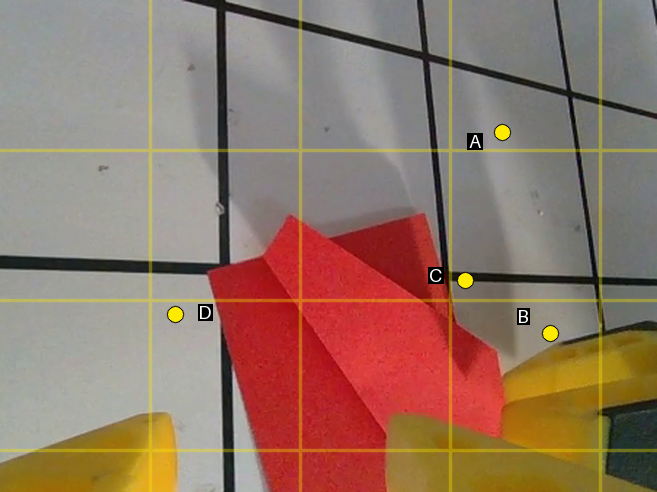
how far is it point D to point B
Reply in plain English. I'd say 17.8cm.
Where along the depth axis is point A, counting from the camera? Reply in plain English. Maybe 28.2cm.
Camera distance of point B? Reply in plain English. 27.5cm or so.
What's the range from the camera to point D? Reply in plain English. About 18.2cm.
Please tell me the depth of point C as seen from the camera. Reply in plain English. About 25.2cm from the camera.
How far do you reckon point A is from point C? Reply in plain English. About 7.9cm apart.
